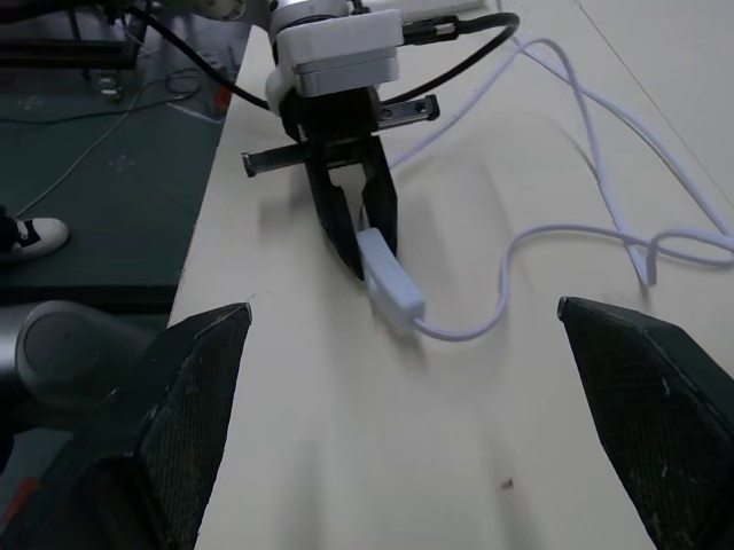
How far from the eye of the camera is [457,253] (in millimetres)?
275

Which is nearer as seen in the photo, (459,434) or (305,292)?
(459,434)

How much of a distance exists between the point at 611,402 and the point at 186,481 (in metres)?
0.074

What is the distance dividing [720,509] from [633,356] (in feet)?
0.079

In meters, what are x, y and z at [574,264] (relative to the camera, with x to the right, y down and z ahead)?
(0.131, -0.007, 0.277)

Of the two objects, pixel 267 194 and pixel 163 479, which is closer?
pixel 163 479

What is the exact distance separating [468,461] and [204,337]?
163mm

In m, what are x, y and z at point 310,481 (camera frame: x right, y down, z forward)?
(-0.021, 0.088, 0.192)

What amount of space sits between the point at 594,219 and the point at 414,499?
0.718 feet

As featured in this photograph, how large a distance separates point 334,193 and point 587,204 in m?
0.182

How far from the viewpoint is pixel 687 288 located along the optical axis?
27.0 centimetres

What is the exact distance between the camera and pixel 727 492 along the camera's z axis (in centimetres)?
5.7

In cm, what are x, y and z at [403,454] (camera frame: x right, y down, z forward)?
(1.9, 8.1, 20.2)

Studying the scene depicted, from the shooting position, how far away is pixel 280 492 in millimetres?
188

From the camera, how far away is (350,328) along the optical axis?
23.8 centimetres

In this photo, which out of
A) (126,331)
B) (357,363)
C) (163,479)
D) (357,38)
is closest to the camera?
(163,479)

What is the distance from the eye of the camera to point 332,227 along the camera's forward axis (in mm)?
245

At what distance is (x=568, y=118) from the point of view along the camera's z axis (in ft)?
1.209

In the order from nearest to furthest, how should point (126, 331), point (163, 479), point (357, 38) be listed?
1. point (163, 479)
2. point (357, 38)
3. point (126, 331)

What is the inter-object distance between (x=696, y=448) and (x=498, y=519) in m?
0.150

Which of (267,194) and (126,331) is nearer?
(267,194)

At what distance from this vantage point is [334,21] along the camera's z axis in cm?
17.7

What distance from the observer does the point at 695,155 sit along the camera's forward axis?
34.8cm
